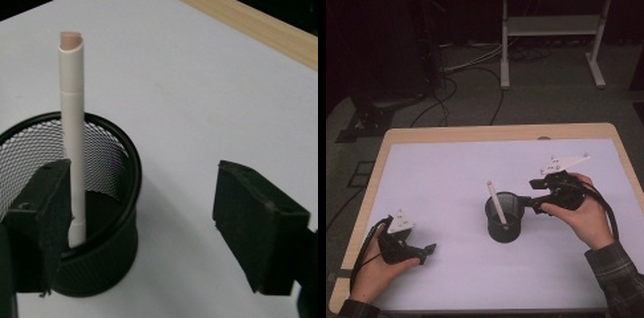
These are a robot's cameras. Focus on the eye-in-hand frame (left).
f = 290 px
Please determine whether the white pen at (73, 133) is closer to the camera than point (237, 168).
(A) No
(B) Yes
(A)
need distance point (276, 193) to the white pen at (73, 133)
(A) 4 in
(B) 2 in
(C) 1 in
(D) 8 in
(A)
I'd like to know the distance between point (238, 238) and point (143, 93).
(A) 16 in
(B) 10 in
(B)
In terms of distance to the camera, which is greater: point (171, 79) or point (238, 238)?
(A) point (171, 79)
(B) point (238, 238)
(A)
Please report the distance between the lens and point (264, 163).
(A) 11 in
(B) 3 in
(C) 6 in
(A)
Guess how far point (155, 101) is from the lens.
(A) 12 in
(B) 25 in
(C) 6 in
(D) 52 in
(A)
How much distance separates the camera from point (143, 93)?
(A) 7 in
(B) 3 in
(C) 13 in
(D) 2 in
(C)
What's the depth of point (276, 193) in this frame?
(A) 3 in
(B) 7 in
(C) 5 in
(A)
